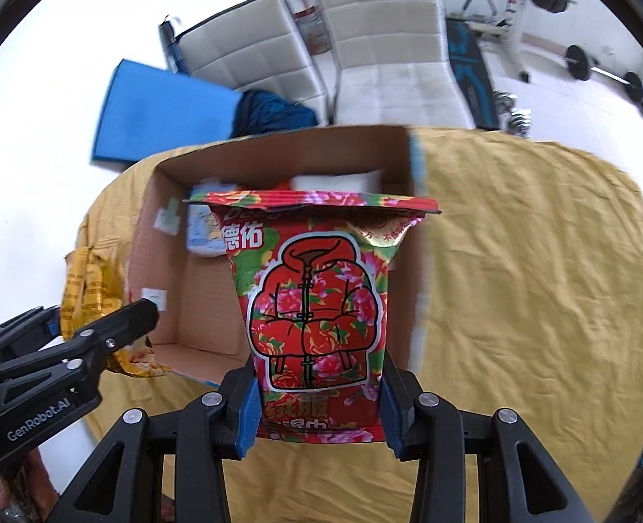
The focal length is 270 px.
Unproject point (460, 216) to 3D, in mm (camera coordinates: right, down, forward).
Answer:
(173, -57, 309)

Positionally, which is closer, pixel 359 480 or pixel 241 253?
pixel 241 253

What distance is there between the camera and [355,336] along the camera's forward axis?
8.8cm

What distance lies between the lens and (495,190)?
0.301 meters

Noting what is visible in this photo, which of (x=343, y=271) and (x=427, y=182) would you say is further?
(x=427, y=182)

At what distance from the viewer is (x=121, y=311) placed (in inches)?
4.45

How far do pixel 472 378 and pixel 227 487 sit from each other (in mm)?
406

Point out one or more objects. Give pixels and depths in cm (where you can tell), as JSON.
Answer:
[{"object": "box", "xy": [170, 259], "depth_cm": 35.9}, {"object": "yellow packet", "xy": [90, 286]}]

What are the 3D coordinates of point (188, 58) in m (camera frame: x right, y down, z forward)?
(-0.425, -0.668, 0.629)

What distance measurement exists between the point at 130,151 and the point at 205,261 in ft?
1.395

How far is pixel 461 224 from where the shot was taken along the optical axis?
30.8 cm

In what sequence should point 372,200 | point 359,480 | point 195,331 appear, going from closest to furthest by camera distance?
point 372,200 < point 359,480 < point 195,331

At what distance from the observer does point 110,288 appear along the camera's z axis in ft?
0.469

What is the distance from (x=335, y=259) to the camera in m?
0.087

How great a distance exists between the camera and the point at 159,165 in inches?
12.41

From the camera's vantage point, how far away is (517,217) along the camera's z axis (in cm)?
28.9

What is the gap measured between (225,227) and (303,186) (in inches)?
9.49

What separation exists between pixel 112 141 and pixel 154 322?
626 millimetres
